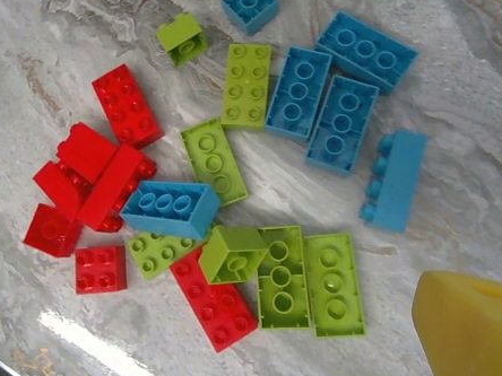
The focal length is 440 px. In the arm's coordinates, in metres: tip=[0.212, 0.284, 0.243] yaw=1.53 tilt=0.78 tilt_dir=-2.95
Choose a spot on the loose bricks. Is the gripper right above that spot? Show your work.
Loose bricks: pixel (221, 159)
Spot straight below the gripper: (268, 282)
Error right in the image ≈ -0.028 m
Error up in the image ≈ 0.085 m
Image right, in the arm's axes = (cos(yaw), sin(yaw)) = (cos(1.53), sin(1.53)) = (0.041, 0.999)
Image up, in the arm's axes = (-sin(yaw), cos(yaw)) = (-0.999, 0.041)
Move = error right × image right + error up × image up = -0.028 × (0.041, 0.999) + 0.085 × (-0.999, 0.041) = (-0.086, -0.024) m
New position = tip + move = (0.212, 0.284) + (-0.086, -0.024) = (0.126, 0.260) m
Length of the move = √((-0.086)² + (-0.024)²) = 0.089 m
Lined up (within 0.02 m)? 0.089 ≥ 0.02, so no
